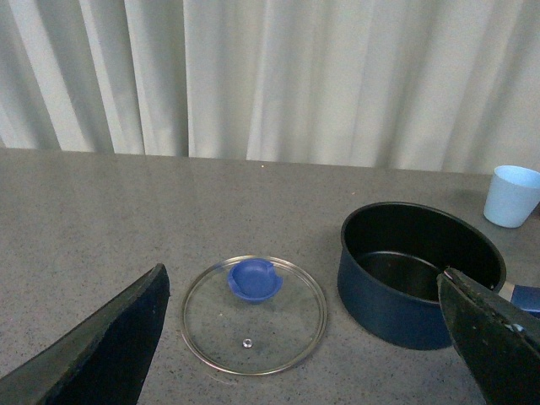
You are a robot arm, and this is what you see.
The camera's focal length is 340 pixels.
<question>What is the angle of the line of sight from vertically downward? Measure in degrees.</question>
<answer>59 degrees</answer>
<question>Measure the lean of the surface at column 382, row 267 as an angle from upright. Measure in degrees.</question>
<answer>87 degrees</answer>
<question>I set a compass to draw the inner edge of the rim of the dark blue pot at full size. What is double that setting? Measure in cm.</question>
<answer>15.5 centimeters</answer>
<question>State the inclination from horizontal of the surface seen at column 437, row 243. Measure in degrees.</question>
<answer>90 degrees</answer>
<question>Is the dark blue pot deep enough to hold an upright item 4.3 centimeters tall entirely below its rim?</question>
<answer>yes</answer>
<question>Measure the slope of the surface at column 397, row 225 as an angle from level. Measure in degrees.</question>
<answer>89 degrees</answer>
